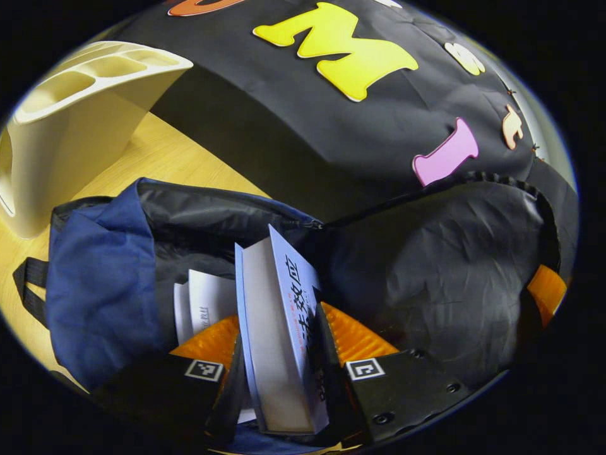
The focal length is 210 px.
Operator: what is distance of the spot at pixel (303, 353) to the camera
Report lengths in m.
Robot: I'd say 0.09m.
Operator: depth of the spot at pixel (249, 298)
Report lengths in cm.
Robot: Depth: 11cm.
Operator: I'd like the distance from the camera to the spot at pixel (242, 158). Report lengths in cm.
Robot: It's 42cm away.
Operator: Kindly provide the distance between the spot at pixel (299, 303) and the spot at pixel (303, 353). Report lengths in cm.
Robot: Looks like 4cm.
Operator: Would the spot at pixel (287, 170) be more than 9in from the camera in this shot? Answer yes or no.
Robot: Yes.
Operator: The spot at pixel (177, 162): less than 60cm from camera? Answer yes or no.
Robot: Yes.
